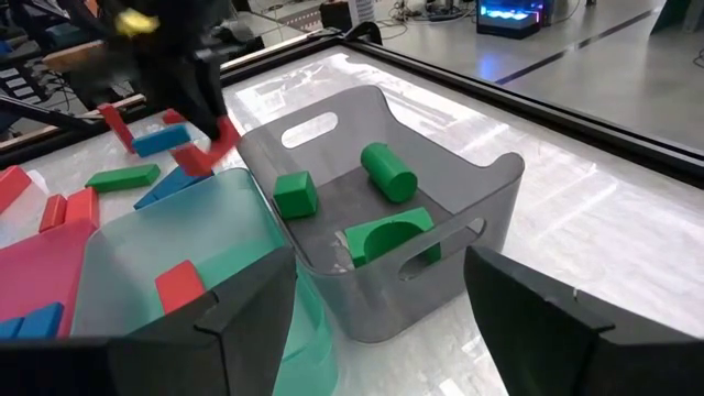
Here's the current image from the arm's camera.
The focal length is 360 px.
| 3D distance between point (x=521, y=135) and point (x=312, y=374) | 300 millimetres |
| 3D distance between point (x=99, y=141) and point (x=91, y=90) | 395 millimetres |
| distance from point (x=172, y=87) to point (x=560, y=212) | 332 millimetres |
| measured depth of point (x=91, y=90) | 281 millimetres |
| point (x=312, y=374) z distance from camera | 183 millimetres |
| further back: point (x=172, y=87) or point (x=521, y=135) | Point (x=521, y=135) |
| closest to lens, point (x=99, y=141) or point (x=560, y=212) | Point (x=560, y=212) |
